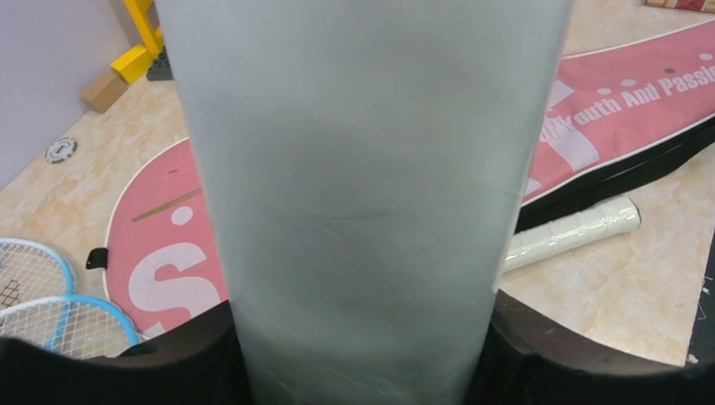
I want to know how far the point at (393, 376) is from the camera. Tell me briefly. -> The point at (393, 376) has a depth from the camera of 8.0 cm.
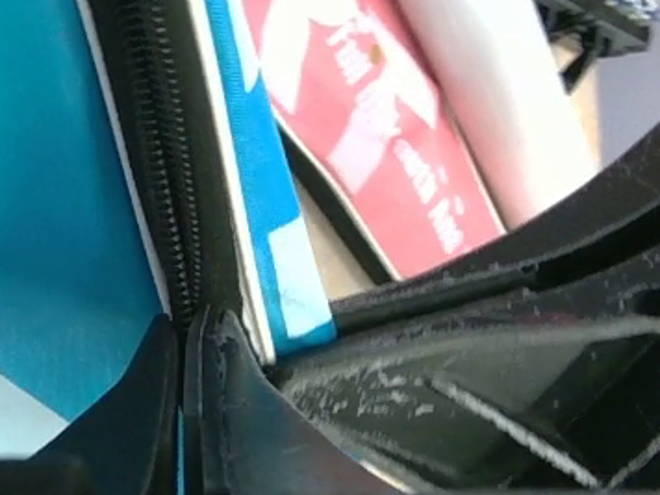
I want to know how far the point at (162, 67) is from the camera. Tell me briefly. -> The point at (162, 67) has a depth from the camera of 11.8 cm.
